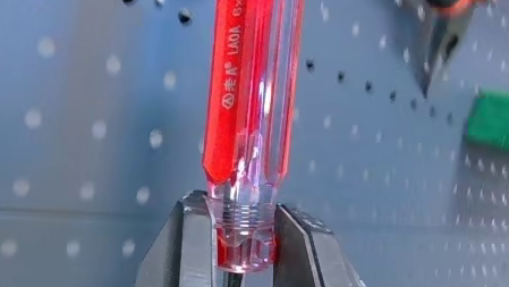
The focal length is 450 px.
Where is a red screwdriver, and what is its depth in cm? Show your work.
Position in the image: (254, 75)
Endpoints: (207, 127), (289, 135)
Span in pixels = √((289 − 207)² + (135 − 127)²) = 82 px
True span ≈ 3.2 cm
Distance = focal length × true span ÷ span in pixels = 450 × 3.2 ÷ 82 = 17.6 cm
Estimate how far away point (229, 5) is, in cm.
17.1
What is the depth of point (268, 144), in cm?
17.0
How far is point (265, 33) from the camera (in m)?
0.167
